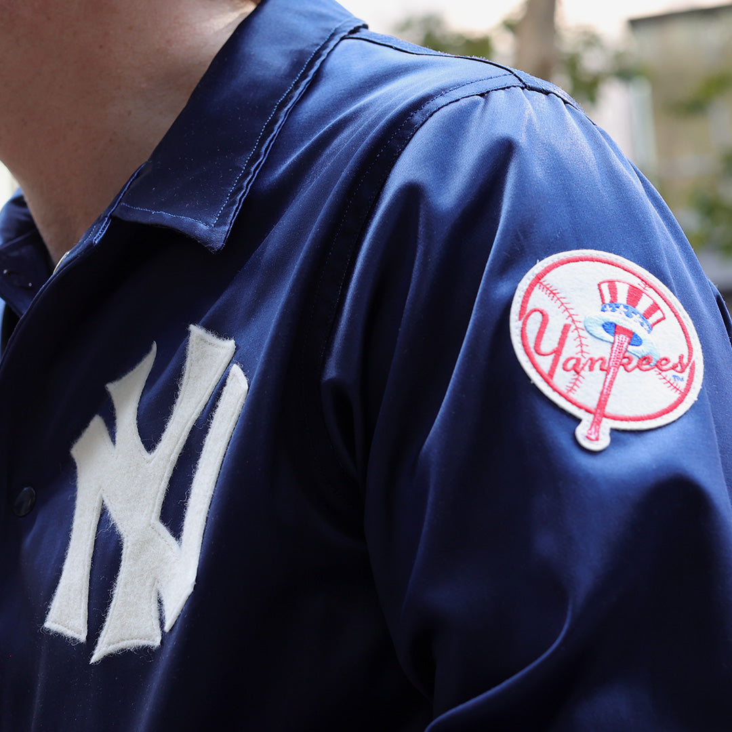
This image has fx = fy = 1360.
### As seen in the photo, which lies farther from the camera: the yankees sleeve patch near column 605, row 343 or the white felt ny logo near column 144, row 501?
The white felt ny logo.

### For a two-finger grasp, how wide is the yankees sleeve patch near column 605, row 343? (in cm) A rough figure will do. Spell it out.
Eight centimetres.

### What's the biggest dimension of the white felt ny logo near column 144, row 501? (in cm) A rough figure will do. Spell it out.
Fifteen centimetres.

